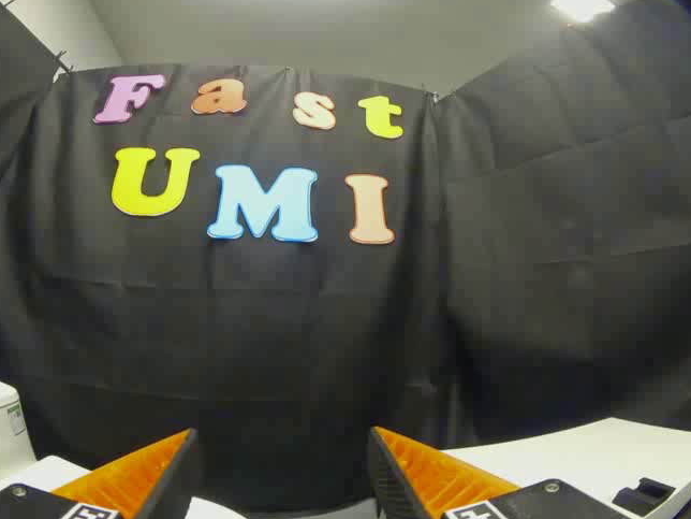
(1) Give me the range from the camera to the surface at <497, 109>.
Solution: The surface at <497, 109> sits about 1.203 m away.
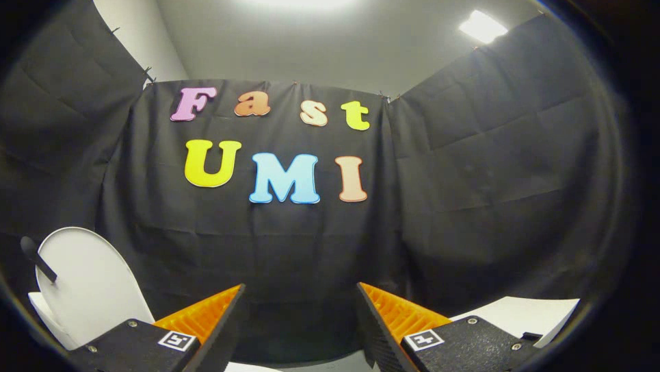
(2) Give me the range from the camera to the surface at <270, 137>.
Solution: The surface at <270, 137> sits about 1.236 m away.
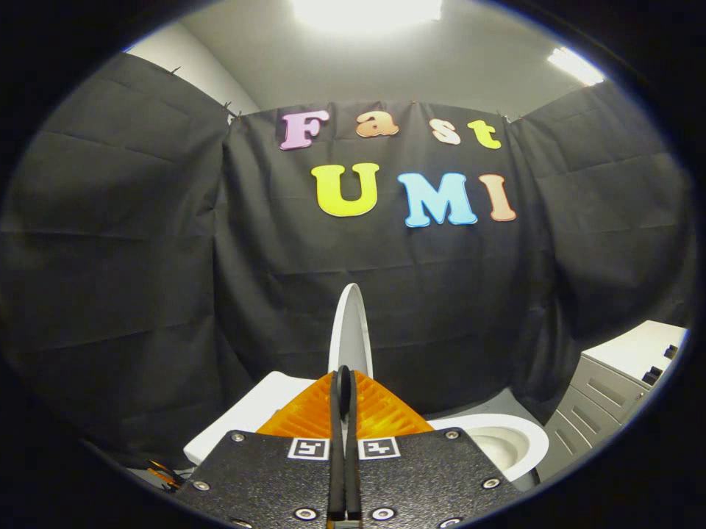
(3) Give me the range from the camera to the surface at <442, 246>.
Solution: The surface at <442, 246> sits about 1.050 m away.
